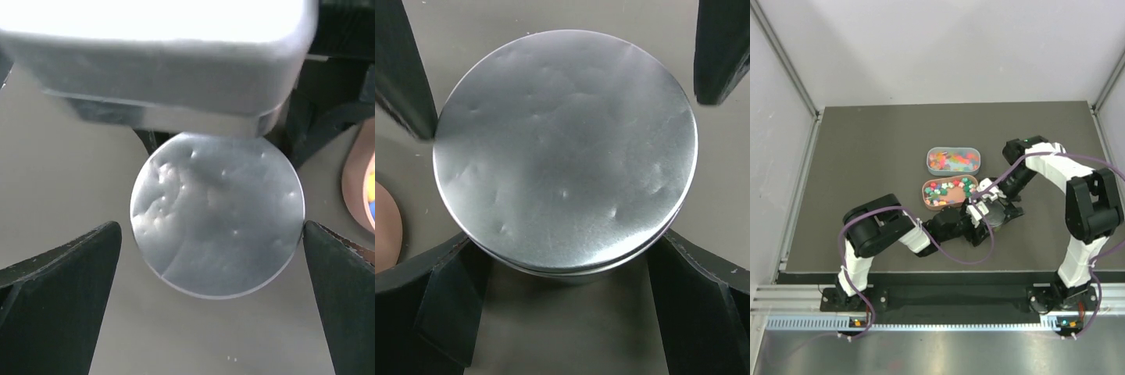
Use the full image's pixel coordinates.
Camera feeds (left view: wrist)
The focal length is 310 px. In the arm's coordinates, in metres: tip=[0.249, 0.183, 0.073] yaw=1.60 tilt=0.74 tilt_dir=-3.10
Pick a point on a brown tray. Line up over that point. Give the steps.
Brown tray: pixel (355, 180)
Where the gripper would land: (211, 231)
Error right in the picture ≈ 0.083 m
Error up in the picture ≈ 0.023 m
Picture right, in the arm's axes = (cos(yaw), sin(yaw)) = (cos(1.60), sin(1.60)) = (-0.029, 1.000)
Picture up, in the arm's axes = (-sin(yaw), cos(yaw)) = (-1.000, -0.029)
Move = error right · picture right + error up · picture up = 0.083 · (-0.029, 1.000) + 0.023 · (-1.000, -0.029) = (-0.025, 0.082) m
Target = tip + move = (0.249, 0.183) + (-0.025, 0.082) = (0.224, 0.265) m
Distance to move = √((-0.025)² + 0.082²) = 0.086 m
Already lined up (within 0.02 m)? 0.086 ≥ 0.02, so no
